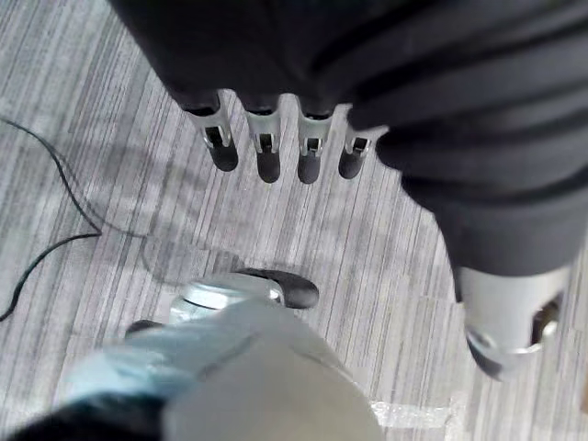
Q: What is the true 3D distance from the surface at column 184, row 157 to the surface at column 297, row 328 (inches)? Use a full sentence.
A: The distance separating the surface at column 184, row 157 and the surface at column 297, row 328 is roughly 18.4 in.
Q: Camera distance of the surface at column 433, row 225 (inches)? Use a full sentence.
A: The depth at the surface at column 433, row 225 is 26.2 in.
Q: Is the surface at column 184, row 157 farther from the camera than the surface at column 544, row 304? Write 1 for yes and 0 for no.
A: 1
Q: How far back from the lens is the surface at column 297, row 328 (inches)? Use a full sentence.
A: In this image, the depth of the surface at column 297, row 328 is roughly 9.3 in.
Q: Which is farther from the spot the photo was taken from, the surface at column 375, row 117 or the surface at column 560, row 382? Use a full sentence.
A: Between the surface at column 375, row 117 and the surface at column 560, row 382, the one lying at greater depth is the surface at column 560, row 382.
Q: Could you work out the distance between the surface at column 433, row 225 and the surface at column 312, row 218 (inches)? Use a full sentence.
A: The distance separating the surface at column 433, row 225 and the surface at column 312, row 218 is roughly 11.5 in.
